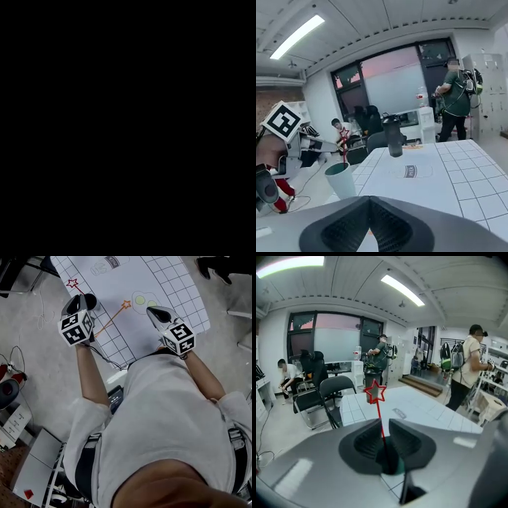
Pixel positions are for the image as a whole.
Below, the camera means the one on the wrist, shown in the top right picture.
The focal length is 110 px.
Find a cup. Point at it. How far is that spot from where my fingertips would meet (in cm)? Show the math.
Where the fingertips would meet: at (363, 191), depth ≈ 10.7 cm
Cup: at (342, 179), depth ≈ 29.3 cm
Forward = object depth - fingertip depth = 29.3 - 10.7 = 18.6 cm
Right of the fingertips ≈ -7.2 cm
Down from the fingertips ≈ 5.9 cm
Straight-line distance = sqrt(forward^2 + right^2 + down^2) = sqrt(18.6^2 + (-7.2)^2 + 5.9^2) = 20.8 cm
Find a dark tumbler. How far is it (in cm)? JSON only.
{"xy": [393, 136], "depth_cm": 52.7}
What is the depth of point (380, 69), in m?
2.686
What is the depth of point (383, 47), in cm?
231.3
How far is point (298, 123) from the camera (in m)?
0.211
